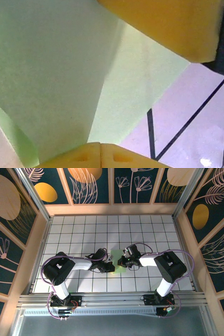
Checking: how far is the spot at (167,7) from the spot at (60,116)?
A) 2 inches
B) 1 inch
A)
Is it the spot at (60,116) or the spot at (223,107) that's farther from the camera?
A) the spot at (223,107)
B) the spot at (60,116)
A)
How far away from the viewer does the spot at (167,7) sit?
A) 3 inches
B) 11 inches
C) 5 inches
D) 23 inches
A)
Looking at this photo, is the spot at (93,63) or the spot at (194,36) farther from where the picture was taken?
A) the spot at (194,36)
B) the spot at (93,63)
B)
Please report the distance between the lens and the spot at (43,79).
A) 4 inches
B) 3 inches
B)
Measure the spot at (30,84) to the spot at (93,63), straight line.
A) 2 inches
B) 1 inch
B)
Less than 2 inches from the camera: is that where the paper at (31,25) is?
A) Yes
B) No
B)
How far is the spot at (30,84) from me, looking through this camera?
A) 3 inches
B) 7 inches
C) 1 inch
D) 14 inches
A)
